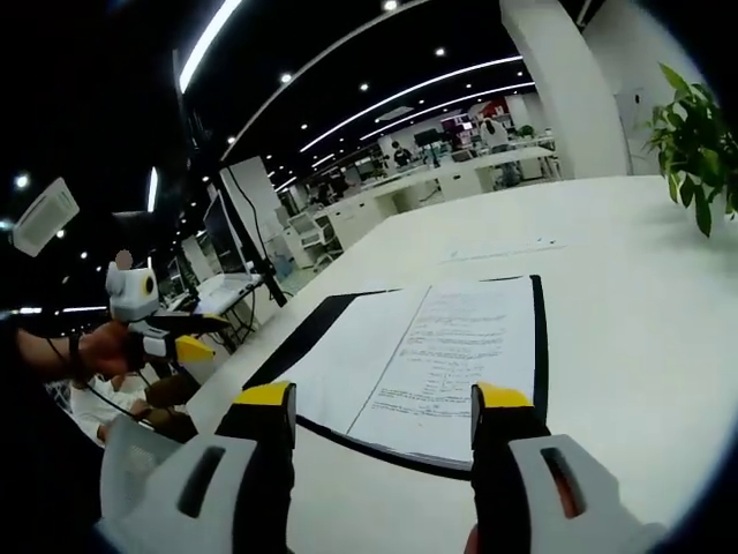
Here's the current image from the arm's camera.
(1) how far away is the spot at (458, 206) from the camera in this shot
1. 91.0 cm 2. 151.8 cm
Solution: 1
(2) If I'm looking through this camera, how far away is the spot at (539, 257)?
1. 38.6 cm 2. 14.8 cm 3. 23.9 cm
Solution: 1
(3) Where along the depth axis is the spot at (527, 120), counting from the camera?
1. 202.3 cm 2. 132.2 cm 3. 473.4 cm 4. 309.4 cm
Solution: 3
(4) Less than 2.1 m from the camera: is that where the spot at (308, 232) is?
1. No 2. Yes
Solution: 1
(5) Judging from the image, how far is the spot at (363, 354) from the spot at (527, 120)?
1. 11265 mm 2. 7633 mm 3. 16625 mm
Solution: 2
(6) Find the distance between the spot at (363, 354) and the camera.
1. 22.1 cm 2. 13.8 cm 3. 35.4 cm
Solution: 3
